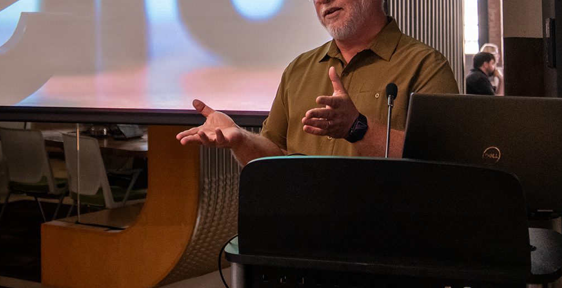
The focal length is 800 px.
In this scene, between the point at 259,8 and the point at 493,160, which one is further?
the point at 259,8

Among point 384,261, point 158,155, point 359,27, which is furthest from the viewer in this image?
point 158,155

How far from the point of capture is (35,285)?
14.3 feet

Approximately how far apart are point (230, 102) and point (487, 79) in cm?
328

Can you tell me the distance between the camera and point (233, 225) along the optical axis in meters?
4.09

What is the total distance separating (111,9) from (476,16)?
6.39m

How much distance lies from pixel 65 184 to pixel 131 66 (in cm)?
143

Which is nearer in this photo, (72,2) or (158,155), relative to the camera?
(72,2)

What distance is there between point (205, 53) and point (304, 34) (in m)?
0.39

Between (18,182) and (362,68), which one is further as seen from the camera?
(18,182)

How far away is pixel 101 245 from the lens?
3.92 metres

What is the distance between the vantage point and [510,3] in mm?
3378

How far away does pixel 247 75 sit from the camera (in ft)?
9.75

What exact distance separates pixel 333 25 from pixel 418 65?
0.28 metres

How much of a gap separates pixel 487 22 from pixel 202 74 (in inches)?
251

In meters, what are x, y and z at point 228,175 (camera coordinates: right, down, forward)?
(-0.26, 0.15, 3.99)

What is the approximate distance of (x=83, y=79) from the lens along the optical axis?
3.15m

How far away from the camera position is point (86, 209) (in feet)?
13.8

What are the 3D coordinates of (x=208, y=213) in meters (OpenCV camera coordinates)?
(-0.36, 0.33, 3.90)

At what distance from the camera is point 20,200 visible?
4536 millimetres

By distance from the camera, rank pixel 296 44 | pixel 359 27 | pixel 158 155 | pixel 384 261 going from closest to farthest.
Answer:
pixel 384 261
pixel 359 27
pixel 296 44
pixel 158 155

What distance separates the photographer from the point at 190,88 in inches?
119

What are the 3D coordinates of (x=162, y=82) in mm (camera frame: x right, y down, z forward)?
(-457, -237, 3054)
